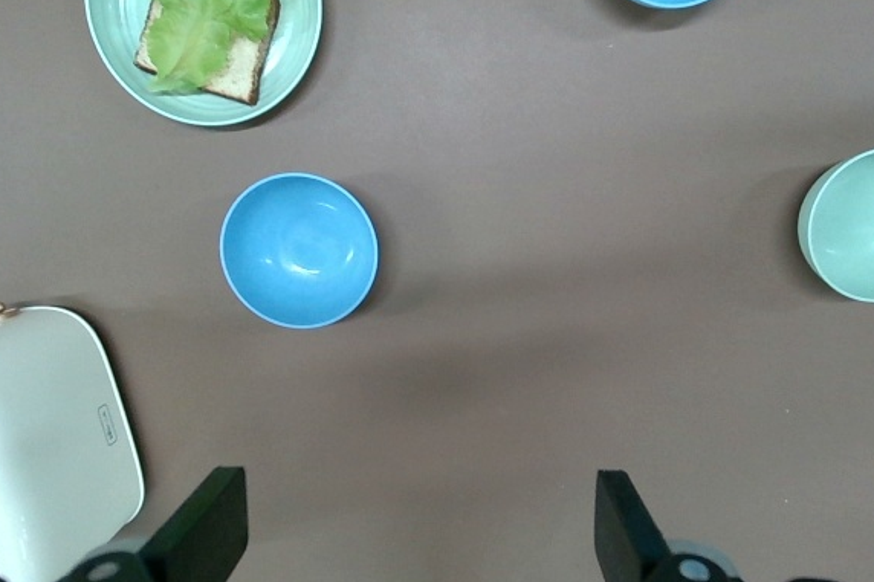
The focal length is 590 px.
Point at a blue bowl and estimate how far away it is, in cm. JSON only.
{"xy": [298, 245], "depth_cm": 54.4}
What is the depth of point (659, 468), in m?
0.60
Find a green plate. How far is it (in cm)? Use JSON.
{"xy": [115, 0], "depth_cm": 50.8}
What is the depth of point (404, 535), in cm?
60.8
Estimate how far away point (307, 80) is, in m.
0.53
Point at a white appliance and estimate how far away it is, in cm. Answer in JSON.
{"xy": [54, 466], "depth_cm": 47.2}
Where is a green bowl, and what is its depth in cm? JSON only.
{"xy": [873, 214], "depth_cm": 55.2}
